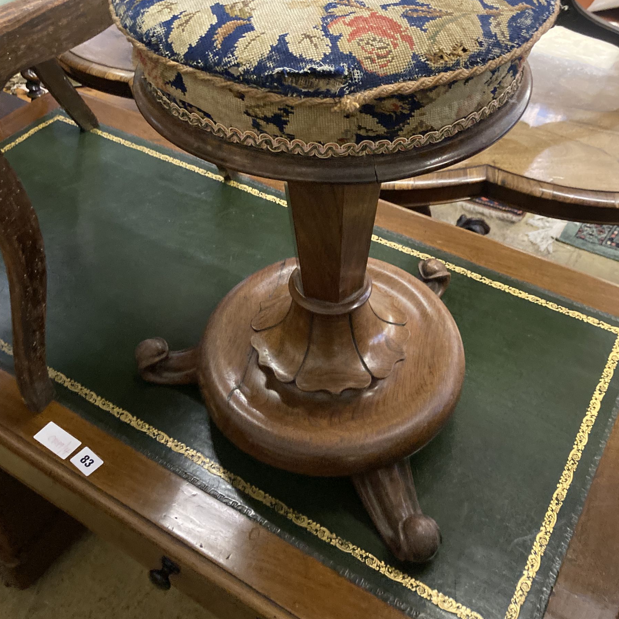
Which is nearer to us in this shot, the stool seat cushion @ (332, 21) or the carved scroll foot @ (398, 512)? The stool seat cushion
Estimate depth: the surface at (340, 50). Around 60.3 cm
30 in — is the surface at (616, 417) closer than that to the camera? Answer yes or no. No
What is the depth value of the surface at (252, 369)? Around 96.6 cm
